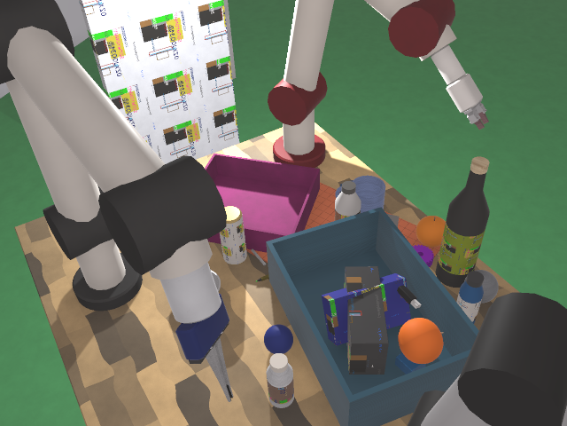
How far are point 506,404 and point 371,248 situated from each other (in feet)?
2.267

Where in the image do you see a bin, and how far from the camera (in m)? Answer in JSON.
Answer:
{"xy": [265, 196], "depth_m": 1.425}

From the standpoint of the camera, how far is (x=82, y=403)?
40.49 inches

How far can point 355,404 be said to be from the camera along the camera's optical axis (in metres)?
0.886

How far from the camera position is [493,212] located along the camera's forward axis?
94.96 inches

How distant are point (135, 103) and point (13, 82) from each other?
1.511 metres

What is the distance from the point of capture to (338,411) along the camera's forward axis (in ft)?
3.137

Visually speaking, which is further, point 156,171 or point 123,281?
point 123,281

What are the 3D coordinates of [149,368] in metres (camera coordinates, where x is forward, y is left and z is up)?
(1.076, 0.254, -0.295)

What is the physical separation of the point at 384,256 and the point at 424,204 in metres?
1.297

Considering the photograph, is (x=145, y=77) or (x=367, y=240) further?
(x=145, y=77)

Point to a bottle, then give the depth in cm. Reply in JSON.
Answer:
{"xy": [280, 381], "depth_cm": 95.1}

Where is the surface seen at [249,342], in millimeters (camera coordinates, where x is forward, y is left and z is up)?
(1112, 67, -252)

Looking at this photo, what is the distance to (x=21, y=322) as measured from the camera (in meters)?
2.080

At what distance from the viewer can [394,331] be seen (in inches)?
43.67

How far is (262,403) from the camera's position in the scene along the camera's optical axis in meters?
1.014

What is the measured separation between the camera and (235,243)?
1217 millimetres

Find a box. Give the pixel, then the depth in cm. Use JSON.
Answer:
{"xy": [366, 322], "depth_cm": 100.8}

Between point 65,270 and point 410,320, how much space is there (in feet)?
2.511

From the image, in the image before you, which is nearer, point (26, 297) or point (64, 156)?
point (64, 156)

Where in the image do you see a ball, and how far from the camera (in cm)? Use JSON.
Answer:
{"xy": [278, 339], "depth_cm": 105.2}
